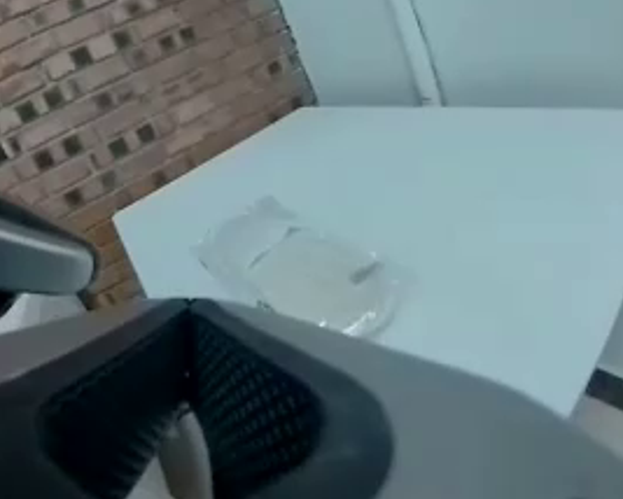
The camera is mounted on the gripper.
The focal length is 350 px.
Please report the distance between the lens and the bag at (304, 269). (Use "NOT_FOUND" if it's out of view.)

It's 38.6 cm away.

